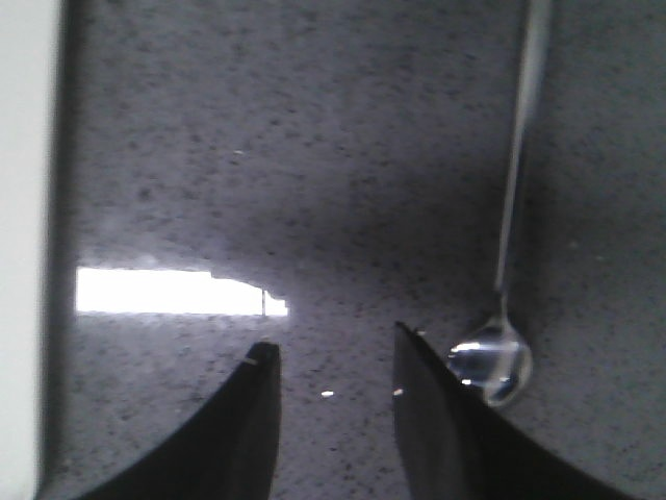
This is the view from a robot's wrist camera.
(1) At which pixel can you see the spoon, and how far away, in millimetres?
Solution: (491, 360), 217 millimeters
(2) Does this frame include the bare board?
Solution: no
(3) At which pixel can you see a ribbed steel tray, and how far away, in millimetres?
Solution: There isn't a ribbed steel tray in this view.
